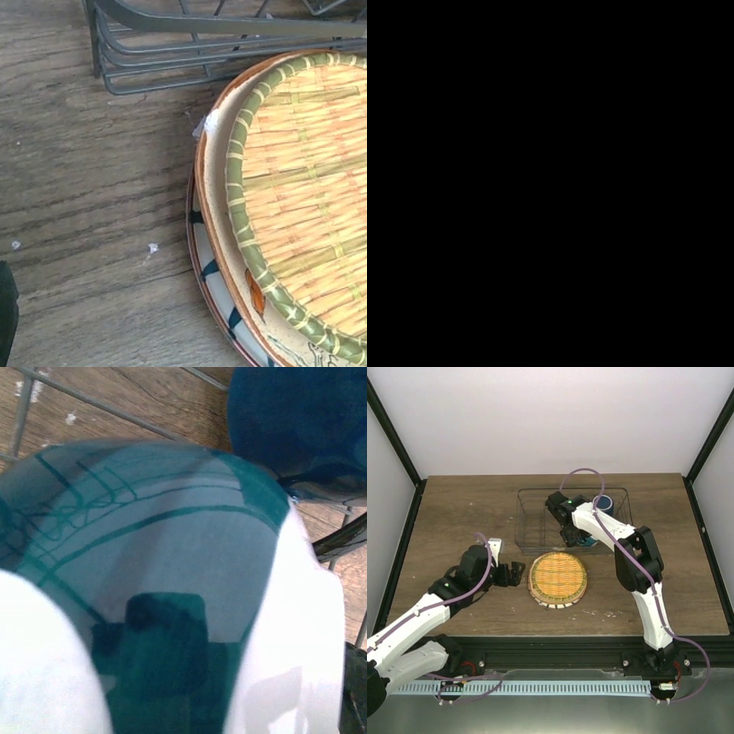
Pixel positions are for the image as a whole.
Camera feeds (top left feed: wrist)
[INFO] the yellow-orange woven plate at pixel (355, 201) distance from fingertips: 18.2 cm
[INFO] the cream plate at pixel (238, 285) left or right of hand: right
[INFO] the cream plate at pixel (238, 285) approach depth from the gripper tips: 8.4 cm
